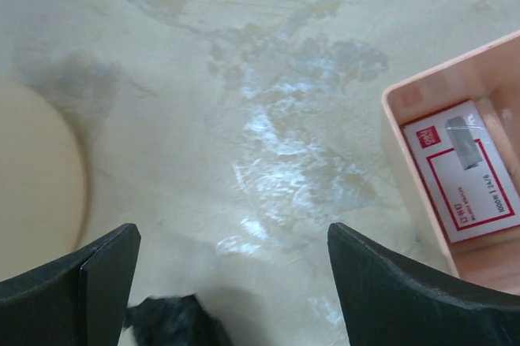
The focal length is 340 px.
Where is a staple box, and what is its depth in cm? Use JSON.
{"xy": [468, 173], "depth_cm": 19.3}
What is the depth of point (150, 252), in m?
0.273
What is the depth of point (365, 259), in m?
0.108
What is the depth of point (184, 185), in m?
0.264
